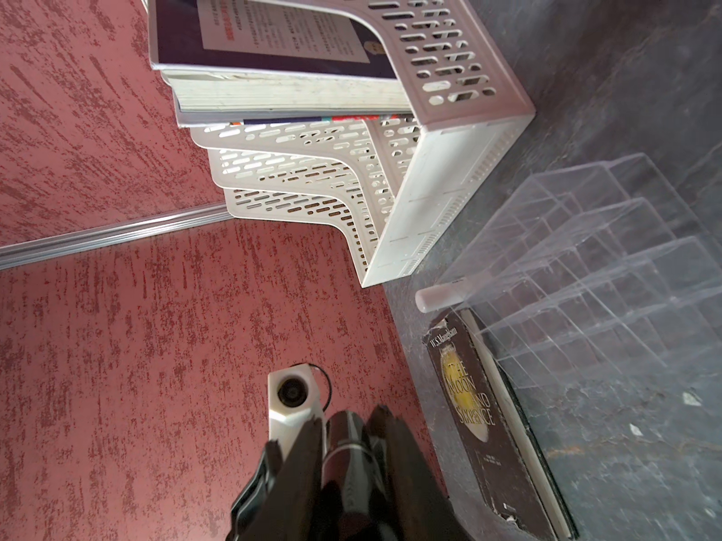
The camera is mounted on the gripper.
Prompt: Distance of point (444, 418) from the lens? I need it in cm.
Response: Close to 52.6 cm.

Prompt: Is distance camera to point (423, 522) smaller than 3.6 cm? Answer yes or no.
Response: No

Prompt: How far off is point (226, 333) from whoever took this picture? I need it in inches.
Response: 26.6 in from the camera.

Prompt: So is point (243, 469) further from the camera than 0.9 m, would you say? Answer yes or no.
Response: No

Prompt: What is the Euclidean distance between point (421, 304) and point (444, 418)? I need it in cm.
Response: Roughly 35.4 cm in a straight line.

